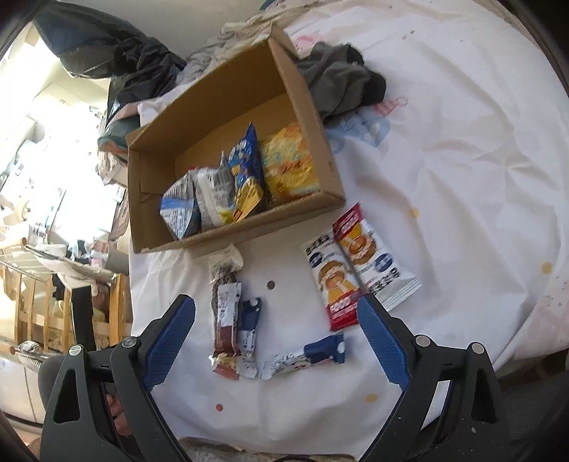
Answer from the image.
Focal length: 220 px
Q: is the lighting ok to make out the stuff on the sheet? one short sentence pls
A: Yes, the sheet is brightly lit and the items on it are easy to make out.
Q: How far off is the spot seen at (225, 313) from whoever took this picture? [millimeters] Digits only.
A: 223
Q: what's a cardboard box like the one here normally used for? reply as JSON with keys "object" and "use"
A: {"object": "cardboard box", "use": "storing or shipping items"}
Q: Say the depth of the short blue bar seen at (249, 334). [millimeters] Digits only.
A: 219
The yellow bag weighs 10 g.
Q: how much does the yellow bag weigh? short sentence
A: The yellow bag weighs 10 g.
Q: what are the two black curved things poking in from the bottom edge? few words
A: the robot's gripper fingers
